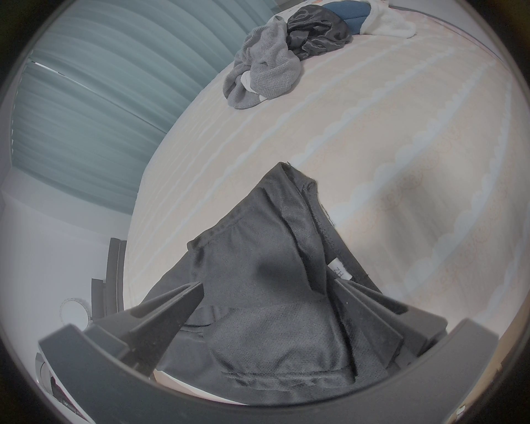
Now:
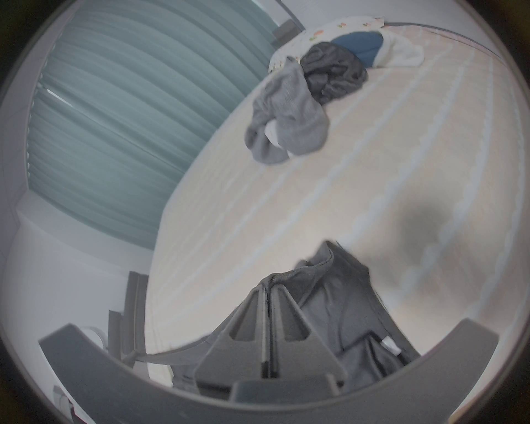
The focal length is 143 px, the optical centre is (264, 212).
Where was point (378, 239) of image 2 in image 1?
[329, 157]
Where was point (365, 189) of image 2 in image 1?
[322, 118]
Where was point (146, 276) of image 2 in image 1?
[125, 241]
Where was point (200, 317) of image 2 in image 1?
[165, 259]
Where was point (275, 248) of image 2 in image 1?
[233, 177]
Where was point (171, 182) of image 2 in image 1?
[153, 144]
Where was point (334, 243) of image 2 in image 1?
[285, 163]
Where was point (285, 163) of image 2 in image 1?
[256, 106]
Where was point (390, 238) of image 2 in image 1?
[341, 156]
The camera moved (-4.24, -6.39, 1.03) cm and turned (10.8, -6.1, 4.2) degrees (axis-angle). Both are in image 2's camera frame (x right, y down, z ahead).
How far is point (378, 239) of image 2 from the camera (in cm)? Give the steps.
Match in image 1: (329, 157)
Lens distortion: too large to triangulate
Depth ~ 12.4 cm
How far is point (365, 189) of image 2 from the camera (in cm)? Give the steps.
Match in image 1: (322, 118)
Lens distortion: too large to triangulate
Depth ~ 15.1 cm
